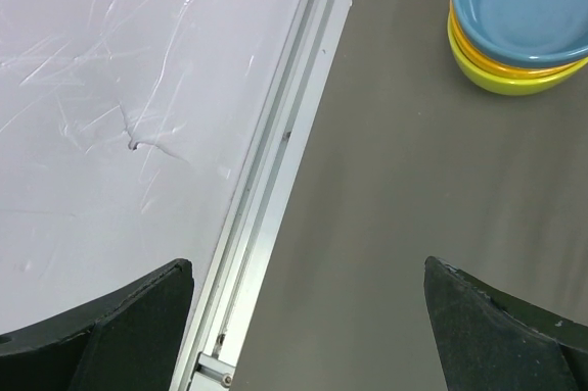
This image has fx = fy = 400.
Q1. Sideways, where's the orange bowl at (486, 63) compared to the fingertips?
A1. right: 13 centimetres

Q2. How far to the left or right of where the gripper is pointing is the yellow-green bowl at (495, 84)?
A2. right: 14 centimetres

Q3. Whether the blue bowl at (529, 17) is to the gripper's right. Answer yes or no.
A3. yes

